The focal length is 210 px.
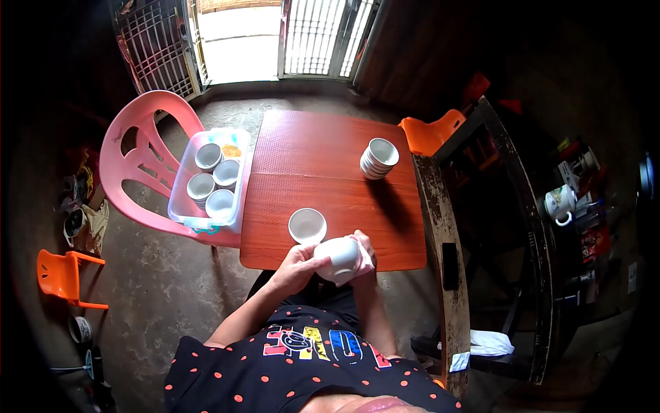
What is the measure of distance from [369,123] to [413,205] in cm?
38.4

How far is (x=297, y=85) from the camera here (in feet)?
4.882

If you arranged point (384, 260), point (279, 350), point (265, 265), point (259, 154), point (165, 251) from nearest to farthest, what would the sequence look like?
point (279, 350) < point (265, 265) < point (384, 260) < point (259, 154) < point (165, 251)

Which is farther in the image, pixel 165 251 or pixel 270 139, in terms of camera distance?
pixel 165 251

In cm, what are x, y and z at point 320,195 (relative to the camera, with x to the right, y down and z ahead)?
(-3.0, -2.9, 65.1)

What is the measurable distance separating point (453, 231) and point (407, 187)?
0.271 meters

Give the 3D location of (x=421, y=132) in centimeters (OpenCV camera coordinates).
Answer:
(62.3, -49.7, 128.3)

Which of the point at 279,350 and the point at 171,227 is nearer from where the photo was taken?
the point at 279,350

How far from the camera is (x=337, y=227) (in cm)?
63.2

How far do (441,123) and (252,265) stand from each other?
138.6 centimetres

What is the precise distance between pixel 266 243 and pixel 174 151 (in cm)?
141.1

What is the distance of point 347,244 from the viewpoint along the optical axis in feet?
1.246

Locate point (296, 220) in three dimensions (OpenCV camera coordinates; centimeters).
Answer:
(-9.4, 4.1, 58.0)

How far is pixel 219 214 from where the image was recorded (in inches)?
22.42

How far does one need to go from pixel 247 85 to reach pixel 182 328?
5.706 feet

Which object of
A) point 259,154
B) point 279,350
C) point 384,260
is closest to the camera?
point 279,350

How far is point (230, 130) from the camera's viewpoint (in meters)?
0.640

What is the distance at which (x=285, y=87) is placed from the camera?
147.2cm

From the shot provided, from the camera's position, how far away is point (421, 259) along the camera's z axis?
2.053 feet

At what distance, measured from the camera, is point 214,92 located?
1.324 m

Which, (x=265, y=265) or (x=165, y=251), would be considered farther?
(x=165, y=251)

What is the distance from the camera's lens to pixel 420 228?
67.4 cm

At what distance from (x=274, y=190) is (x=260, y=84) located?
50.26 inches
